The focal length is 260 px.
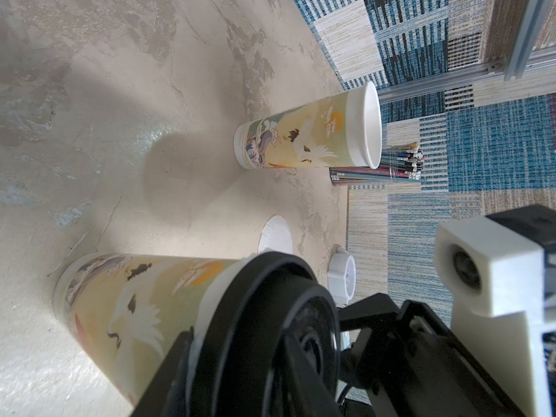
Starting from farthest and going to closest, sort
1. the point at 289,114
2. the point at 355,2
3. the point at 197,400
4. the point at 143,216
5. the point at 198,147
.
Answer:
the point at 355,2
the point at 289,114
the point at 198,147
the point at 143,216
the point at 197,400

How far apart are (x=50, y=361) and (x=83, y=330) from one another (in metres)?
0.071

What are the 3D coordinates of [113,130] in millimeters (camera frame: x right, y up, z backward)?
(-135, 60, -197)

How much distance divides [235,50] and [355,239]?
694 millimetres

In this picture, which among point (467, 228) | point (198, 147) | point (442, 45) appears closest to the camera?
point (467, 228)

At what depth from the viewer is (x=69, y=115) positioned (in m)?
0.170

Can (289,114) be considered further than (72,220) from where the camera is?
Yes

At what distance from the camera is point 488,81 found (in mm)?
771

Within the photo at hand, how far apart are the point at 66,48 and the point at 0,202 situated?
0.363 ft

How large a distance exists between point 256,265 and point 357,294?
2.728ft

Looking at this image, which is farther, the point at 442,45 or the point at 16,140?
the point at 442,45

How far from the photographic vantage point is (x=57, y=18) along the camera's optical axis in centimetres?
16.1

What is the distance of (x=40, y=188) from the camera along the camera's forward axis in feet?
0.514

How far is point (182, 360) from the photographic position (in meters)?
0.075

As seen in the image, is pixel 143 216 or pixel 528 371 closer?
pixel 528 371

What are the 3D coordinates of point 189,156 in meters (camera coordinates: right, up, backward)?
(-0.095, 0.052, -0.267)

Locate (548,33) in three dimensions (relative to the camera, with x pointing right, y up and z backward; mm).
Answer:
(559, 346, -639)

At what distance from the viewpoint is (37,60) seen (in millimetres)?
152

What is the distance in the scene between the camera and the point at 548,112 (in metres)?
0.701

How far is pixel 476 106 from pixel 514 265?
83.1 cm

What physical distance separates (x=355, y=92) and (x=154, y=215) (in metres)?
0.223

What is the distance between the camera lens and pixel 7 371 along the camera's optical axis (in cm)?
14.5

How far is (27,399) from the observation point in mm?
155
